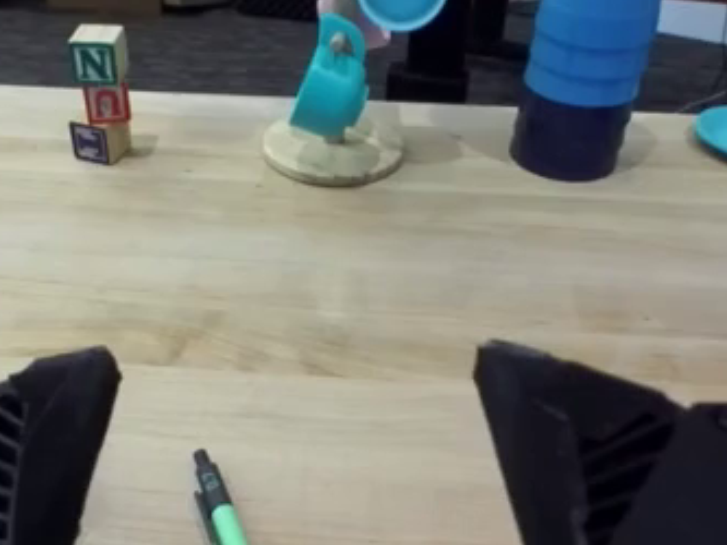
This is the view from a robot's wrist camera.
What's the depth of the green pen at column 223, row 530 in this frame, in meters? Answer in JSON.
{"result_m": 0.314}
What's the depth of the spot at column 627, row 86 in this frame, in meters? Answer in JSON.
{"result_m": 0.533}
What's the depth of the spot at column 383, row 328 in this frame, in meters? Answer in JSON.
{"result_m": 0.431}
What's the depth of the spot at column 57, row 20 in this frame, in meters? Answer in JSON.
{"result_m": 3.093}
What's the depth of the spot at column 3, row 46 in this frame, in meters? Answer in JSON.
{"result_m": 2.869}
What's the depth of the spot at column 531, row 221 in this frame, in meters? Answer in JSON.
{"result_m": 0.522}
